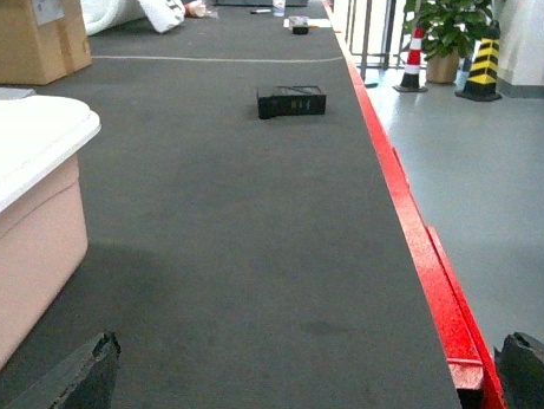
<question>Range to the point at (319, 174)?</question>
<answer>28.1 inches</answer>
<question>Report the depth value at the point at (131, 104).</question>
<answer>40.7 inches</answer>
<question>Which is closest to the camera between the point at (423, 312) and the point at (155, 5)?</question>
<answer>the point at (423, 312)</answer>
